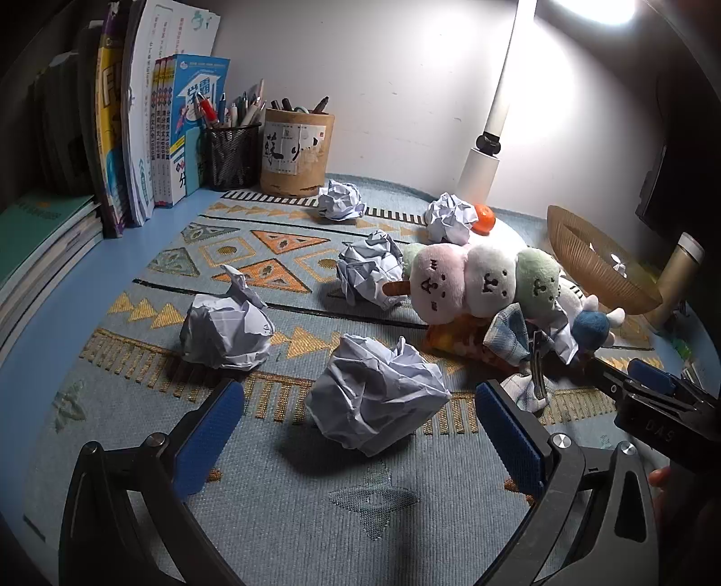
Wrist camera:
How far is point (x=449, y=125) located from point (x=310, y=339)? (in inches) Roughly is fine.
approx. 15 in
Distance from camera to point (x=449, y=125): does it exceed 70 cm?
nope
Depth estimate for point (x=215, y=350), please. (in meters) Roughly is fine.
approx. 0.13 m
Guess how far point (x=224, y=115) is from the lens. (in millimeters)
approx. 304 mm
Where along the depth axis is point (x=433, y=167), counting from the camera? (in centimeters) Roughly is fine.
approx. 40 cm
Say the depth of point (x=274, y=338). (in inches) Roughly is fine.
approx. 7 in
